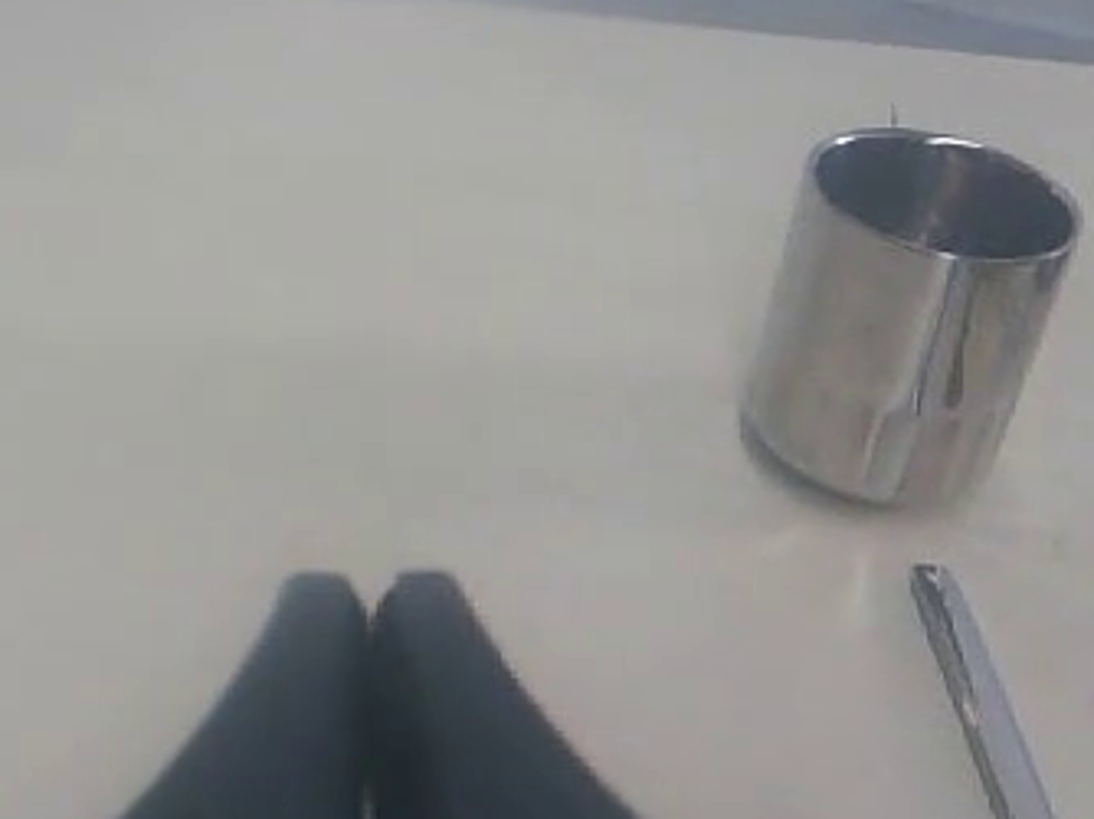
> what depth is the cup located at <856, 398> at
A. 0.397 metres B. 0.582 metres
A
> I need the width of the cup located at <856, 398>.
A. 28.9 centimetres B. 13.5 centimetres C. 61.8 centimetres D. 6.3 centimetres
D
